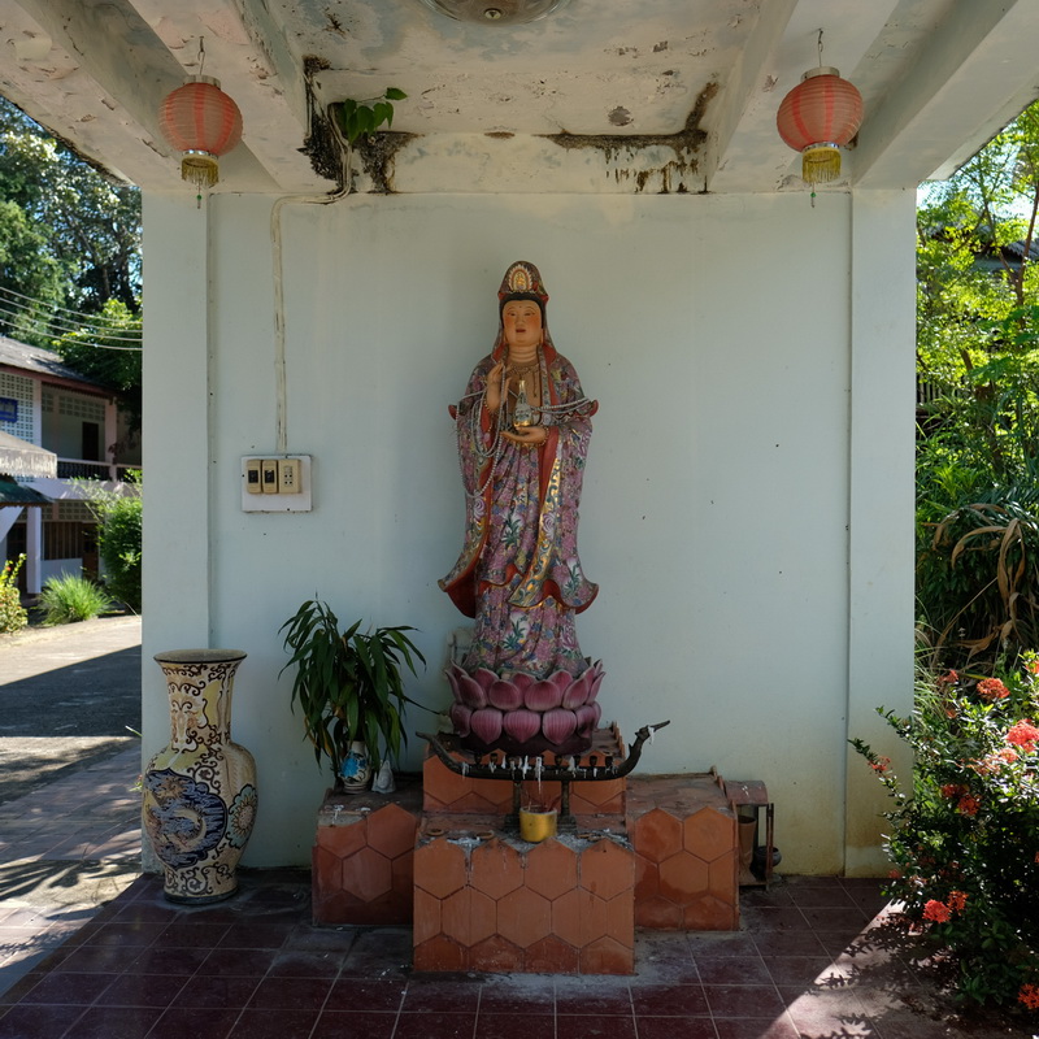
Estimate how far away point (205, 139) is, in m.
3.055
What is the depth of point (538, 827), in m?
3.400
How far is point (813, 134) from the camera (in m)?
3.012
